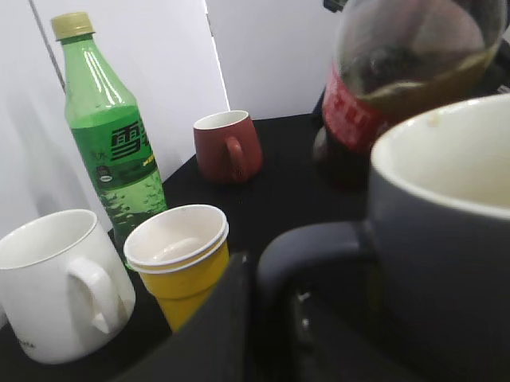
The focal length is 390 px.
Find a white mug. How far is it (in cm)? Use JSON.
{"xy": [60, 278], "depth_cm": 27.8}
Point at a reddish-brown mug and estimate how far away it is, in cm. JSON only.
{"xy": [229, 145], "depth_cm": 50.2}
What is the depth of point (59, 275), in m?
0.277
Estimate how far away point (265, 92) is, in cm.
78.9
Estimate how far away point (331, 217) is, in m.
0.411
